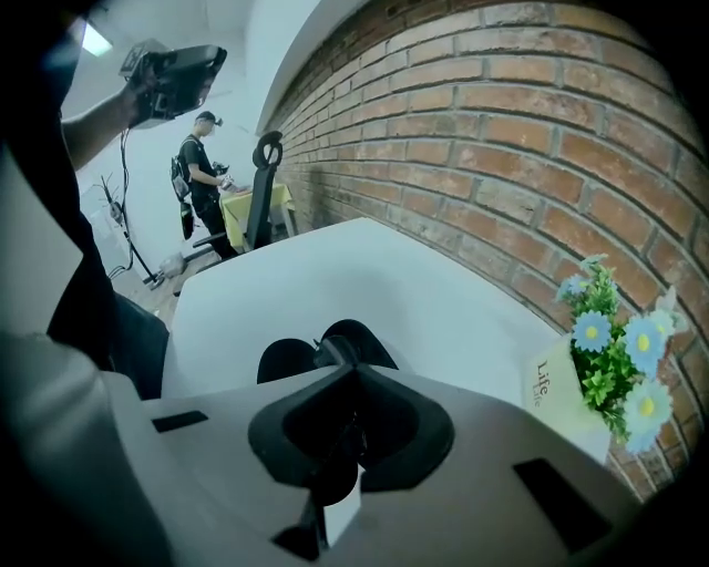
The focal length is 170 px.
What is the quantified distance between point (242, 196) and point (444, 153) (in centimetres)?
161.8

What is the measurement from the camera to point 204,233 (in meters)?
1.771

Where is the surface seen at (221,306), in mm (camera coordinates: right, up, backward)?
(-264, -44, -272)

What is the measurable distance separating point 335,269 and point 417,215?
9.95 inches

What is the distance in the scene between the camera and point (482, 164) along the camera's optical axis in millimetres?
217

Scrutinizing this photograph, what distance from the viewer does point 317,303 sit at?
27.8cm

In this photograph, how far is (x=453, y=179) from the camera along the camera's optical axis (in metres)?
0.279

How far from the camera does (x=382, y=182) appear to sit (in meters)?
0.449

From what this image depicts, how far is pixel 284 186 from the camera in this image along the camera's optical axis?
4.661 ft

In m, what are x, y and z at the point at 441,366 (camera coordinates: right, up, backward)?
(0.110, -0.107, -0.191)

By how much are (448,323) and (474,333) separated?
4.4cm

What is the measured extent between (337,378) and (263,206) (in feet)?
2.423

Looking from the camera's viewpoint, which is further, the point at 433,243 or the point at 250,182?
the point at 250,182

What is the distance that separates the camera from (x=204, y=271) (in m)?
0.357

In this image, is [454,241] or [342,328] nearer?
[342,328]

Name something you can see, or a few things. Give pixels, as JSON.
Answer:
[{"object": "white label", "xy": [551, 385]}, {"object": "glasses", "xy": [325, 352]}]

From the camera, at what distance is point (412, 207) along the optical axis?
399 mm

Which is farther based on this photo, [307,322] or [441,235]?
[441,235]
